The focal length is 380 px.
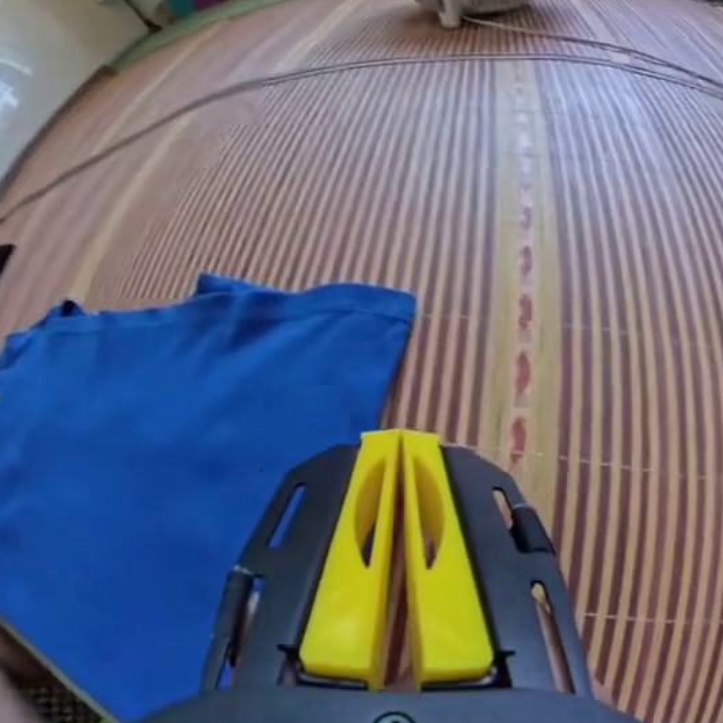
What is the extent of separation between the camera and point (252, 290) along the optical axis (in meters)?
0.340

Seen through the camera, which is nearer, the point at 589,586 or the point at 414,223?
the point at 589,586

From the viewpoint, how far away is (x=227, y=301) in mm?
343

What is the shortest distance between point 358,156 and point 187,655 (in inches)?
20.82

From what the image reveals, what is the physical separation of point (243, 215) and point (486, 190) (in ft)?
0.880

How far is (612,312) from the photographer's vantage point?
257mm

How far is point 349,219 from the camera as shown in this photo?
37.6 centimetres

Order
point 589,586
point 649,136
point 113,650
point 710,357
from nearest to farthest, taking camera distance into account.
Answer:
point 589,586 → point 710,357 → point 113,650 → point 649,136

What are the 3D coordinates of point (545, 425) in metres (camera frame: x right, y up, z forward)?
(0.128, -0.041, 0.240)

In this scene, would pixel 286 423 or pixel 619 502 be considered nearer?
pixel 619 502

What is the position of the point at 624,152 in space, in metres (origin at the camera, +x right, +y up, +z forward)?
(0.275, 0.243, 0.327)

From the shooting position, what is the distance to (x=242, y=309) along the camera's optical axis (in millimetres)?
336

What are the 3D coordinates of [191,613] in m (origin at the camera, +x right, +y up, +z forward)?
(-0.144, -0.196, 0.246)

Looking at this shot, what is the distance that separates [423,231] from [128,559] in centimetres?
41.0

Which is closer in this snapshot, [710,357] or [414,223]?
[710,357]

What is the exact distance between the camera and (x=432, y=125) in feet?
1.371

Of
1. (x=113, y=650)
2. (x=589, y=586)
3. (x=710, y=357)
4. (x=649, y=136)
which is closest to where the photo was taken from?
(x=589, y=586)

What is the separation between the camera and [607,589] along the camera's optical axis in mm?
180

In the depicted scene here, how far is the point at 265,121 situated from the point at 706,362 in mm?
627

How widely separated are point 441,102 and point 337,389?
0.416 meters

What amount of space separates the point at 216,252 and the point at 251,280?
75 mm

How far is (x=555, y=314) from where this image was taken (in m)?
0.271

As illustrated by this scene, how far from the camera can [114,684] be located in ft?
0.775
